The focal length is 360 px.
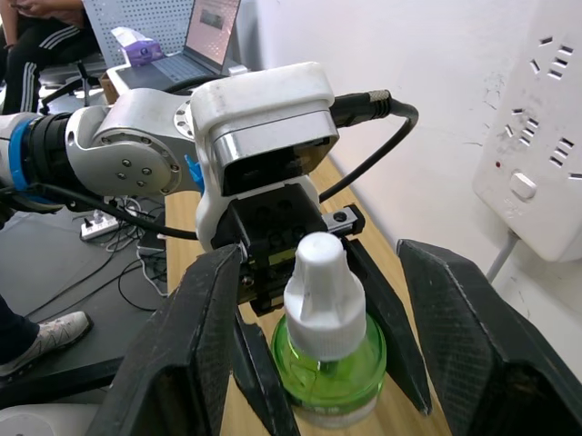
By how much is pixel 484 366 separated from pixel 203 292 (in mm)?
54

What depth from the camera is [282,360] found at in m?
0.121

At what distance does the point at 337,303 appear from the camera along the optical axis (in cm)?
10.5

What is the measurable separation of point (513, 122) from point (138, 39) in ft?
3.526

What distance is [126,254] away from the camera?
1238mm

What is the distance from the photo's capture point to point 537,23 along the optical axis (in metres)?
0.181

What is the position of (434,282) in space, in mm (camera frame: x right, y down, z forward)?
(32, 15, 80)

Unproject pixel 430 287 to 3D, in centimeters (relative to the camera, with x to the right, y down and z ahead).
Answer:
(3.2, 1.6, 8.2)

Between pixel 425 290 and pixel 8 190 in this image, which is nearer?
pixel 425 290

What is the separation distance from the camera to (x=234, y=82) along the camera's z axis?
0.110 m

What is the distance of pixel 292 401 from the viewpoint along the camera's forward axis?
4.65 inches

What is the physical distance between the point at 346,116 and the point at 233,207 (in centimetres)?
6.3

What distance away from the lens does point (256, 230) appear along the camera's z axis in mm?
142

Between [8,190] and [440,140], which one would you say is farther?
[440,140]

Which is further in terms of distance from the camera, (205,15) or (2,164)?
(205,15)

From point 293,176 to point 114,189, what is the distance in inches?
5.51

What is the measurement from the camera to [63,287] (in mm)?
1140
